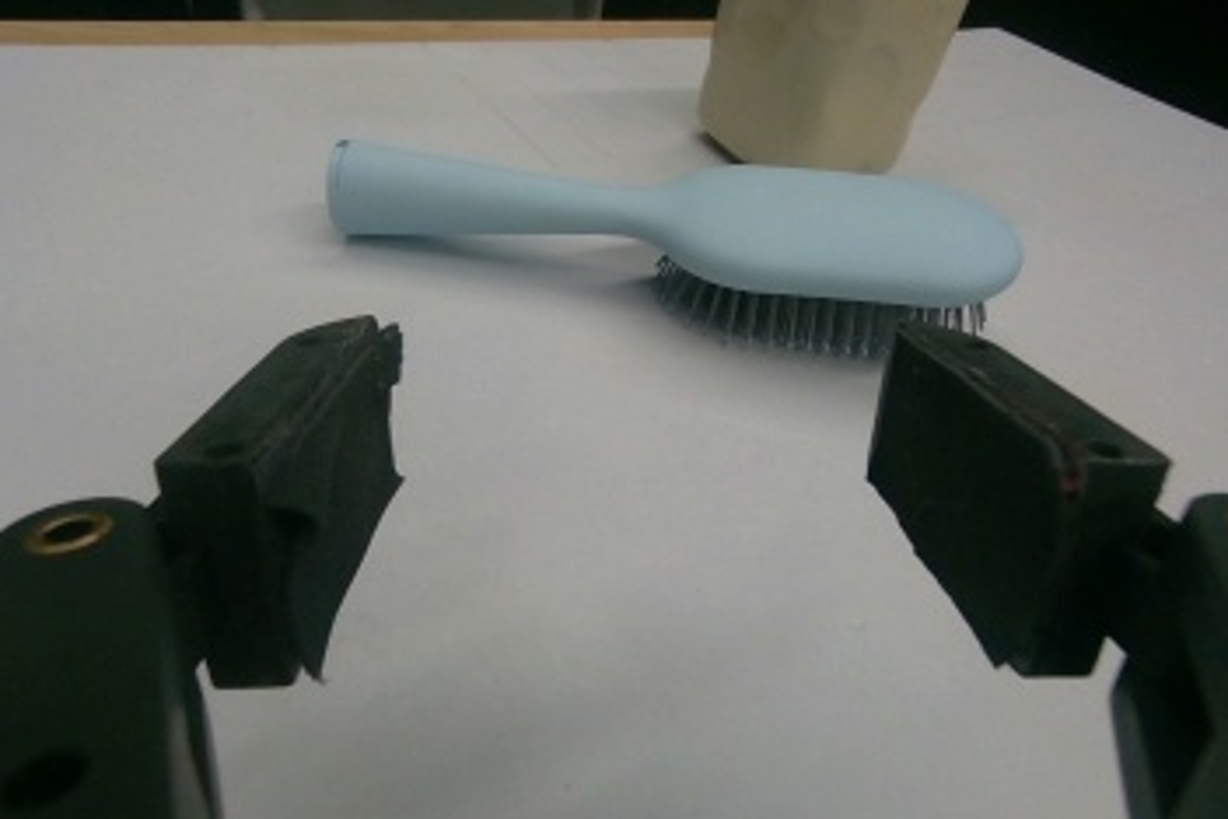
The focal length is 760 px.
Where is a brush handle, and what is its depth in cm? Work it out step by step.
Pixel: (400, 194)
Opposite edges: (327, 186), (648, 199)
Apparent size = √((648 − 327)² + (199 − 186)²) = 321 px
True size ≈ 10.2 cm
Distance = focal length × true size ÷ apparent size = 760 × 10.2 ÷ 321 = 24.1 cm
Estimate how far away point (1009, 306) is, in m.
0.302
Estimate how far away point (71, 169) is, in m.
0.267
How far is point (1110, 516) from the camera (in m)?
0.075
